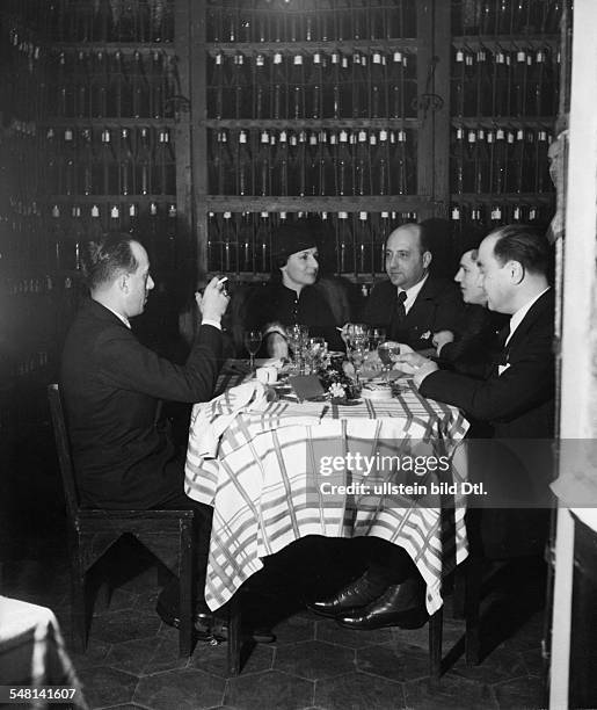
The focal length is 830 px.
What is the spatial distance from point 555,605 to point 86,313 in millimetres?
1876

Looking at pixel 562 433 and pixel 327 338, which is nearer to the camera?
pixel 562 433

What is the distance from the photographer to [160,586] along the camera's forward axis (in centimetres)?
343

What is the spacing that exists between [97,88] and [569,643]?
4636mm

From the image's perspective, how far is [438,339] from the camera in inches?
159

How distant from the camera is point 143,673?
2703mm

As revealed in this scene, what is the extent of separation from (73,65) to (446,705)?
172 inches

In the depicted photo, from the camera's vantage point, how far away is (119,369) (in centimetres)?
280

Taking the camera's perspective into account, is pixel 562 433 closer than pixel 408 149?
Yes

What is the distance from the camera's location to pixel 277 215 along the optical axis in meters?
5.37

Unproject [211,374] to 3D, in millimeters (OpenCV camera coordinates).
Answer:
(-306, 67, 2908)

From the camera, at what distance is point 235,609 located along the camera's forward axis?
105 inches

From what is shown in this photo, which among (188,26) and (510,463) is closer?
(510,463)

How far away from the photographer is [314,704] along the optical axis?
2.52 meters

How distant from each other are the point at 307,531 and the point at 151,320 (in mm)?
3131

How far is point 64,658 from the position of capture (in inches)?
58.0

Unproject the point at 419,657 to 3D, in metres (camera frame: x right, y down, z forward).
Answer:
(0.41, 1.03, 2.83)

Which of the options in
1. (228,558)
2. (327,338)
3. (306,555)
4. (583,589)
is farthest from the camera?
(327,338)

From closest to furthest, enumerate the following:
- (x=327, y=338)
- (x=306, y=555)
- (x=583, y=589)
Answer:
(x=583, y=589) → (x=306, y=555) → (x=327, y=338)

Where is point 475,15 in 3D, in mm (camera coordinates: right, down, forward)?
(1107, -2116, 5156)

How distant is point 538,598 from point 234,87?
3591 mm

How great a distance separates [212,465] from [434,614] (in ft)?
2.82

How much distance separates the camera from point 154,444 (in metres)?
2.95
